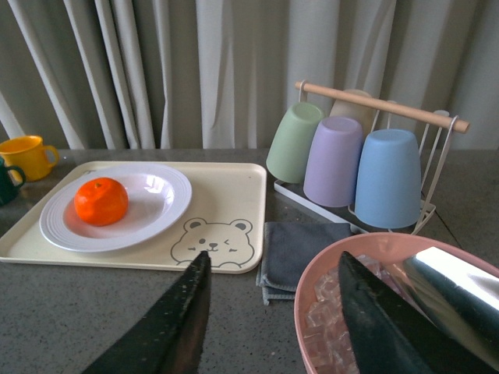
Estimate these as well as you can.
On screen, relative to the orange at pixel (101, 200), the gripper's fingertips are lower.
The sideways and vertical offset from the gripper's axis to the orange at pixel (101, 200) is 22.2cm left and 16.5cm down.
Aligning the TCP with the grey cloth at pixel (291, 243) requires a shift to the right.
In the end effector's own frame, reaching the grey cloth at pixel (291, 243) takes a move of 4.8cm right, 19.9cm down and 24.9cm forward.
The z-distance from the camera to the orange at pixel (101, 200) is 44.4cm.
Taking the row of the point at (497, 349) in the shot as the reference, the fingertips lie above it.
